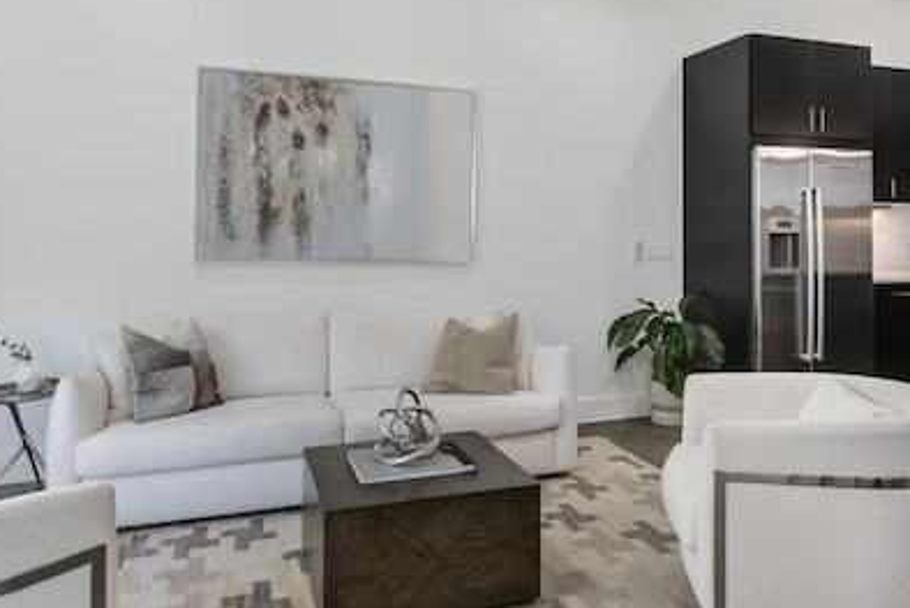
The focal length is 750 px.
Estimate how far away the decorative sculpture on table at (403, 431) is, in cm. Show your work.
Edges: (406, 387), (406, 464)
Real size ≈ 29.4 cm
Size in the image = 464 - 387 = 77 px
Depth = focal length · real size / size in the image = 750 · 29.4 / 77 = 286.4 cm
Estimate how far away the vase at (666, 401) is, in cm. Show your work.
Edges: (661, 383), (661, 426)
Real size ≈ 28.8 cm
Size in the image = 426 - 383 = 43 px
Depth = focal length · real size / size in the image = 750 · 28.8 / 43 = 502.3 cm
